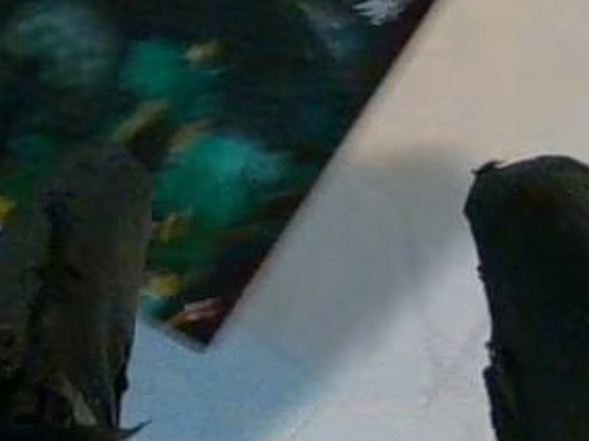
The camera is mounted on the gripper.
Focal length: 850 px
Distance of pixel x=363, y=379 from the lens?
325 millimetres
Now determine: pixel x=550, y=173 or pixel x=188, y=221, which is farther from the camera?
pixel x=188, y=221
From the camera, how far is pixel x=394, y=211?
382 millimetres
